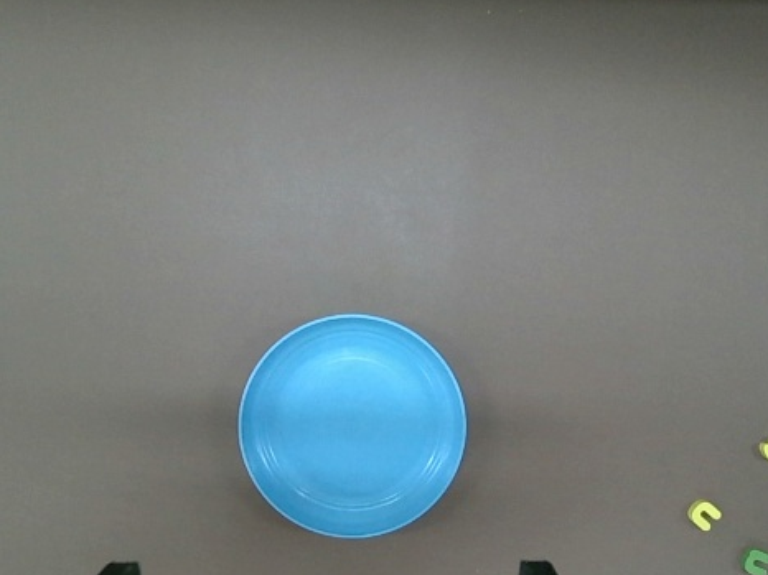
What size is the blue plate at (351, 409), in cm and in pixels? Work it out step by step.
Actual size ≈ 19.7 cm
Edges: (239, 426), (465, 426)
Size in the image = 465 − 239 = 226 px
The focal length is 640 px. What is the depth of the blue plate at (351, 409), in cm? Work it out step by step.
Distance from the camera = focal length × actual size / size in the image = 640 × 19.7 / 226 = 55.8 cm
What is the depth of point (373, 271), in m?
0.569
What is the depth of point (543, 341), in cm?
57.6
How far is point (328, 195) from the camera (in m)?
0.563
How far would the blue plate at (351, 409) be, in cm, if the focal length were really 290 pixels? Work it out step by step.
Distance from the camera = focal length × actual size / size in the image = 290 × 19.7 / 226 = 25.3 cm
